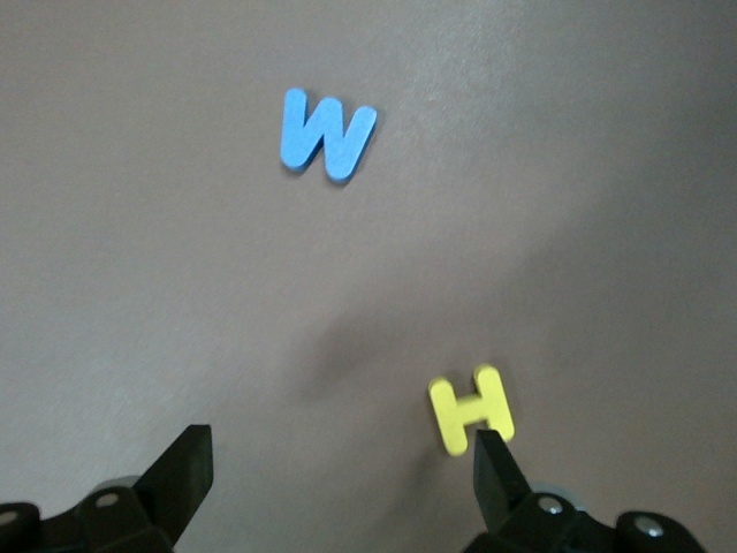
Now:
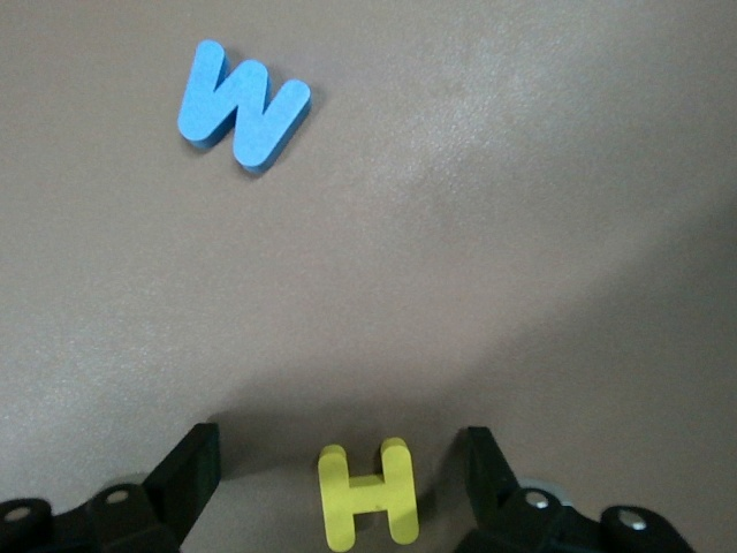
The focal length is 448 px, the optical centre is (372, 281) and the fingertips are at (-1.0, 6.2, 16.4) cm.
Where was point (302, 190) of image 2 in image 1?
[379, 189]
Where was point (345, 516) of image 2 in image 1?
[457, 427]
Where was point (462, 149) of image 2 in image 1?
[497, 135]
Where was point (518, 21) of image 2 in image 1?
[525, 25]
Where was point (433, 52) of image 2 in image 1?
[462, 63]
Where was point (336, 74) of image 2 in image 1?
[392, 95]
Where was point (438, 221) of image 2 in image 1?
[488, 193]
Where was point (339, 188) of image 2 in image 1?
[407, 182]
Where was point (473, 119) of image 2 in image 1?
[502, 109]
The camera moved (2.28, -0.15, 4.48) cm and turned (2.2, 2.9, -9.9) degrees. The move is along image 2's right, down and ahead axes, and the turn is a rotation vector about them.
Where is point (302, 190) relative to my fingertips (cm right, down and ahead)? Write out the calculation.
Match in image 1: (379, 189)
Lens distortion: small
Corrected for the turn = (379, 189) rotated by (-2.2, -2.9, 9.9) degrees = (371, 207)
Shift in x = 371 - 302 = 69 px
Pixels from centre = 371 - 372 = -1 px
Depth = (focal length * move right - pixels from centre * move ahead) / shift = (448 * 2.28 - (-1) * 4.48) / 69 = (1021.44 - (-4.48)) / 69 = 1025.92 / 69 = 14.9 cm
Right of the camera = (x - centre x) * depth / focal length = (302 - 372) * 14.9 / 448 = -2.3 cm
Down from the camera = (y - centre y) * depth / focal length = (190 - 281) * 14.9 / 448 = -3.0 cm
Offset = (right, down, depth) - fingertips = (-2.3, -3.0, 14.9) - (-1.0, 6.2, 16.4) = (-1.3, -9.2, -1.5) cm
Between the fingers? no
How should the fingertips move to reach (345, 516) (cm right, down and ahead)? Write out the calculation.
Match in image 1: (457, 427)
Lens distortion: small
Corrected for the turn = (457, 427) rotated by (-2.2, -2.9, 9.9) degrees = (407, 456)
Shift in x = 407 - 345 = 62 px
Pixels from centre = 407 - 372 = 35 px
Depth = (focal length * move right - pixels from centre * move ahead) / shift = (448 * 2.28 - 35 * 4.48) / 62 = (1021.44 - 156.8) / 62 = 864.64 / 62 = 13.9 cm
Right of the camera = (x - centre x) * depth / focal length = (345 - 372) * 13.9 / 448 = -0.8 cm
Down from the camera = (y - centre y) * depth / focal length = (516 - 281) * 13.9 / 448 = 7.3 cm
Offset = (right, down, depth) - fingertips = (-0.8, 7.3, 13.9) - (-1.0, 6.2, 16.4) = (0.2, 1.1, -2.5) cm
Between the fingers? maybe
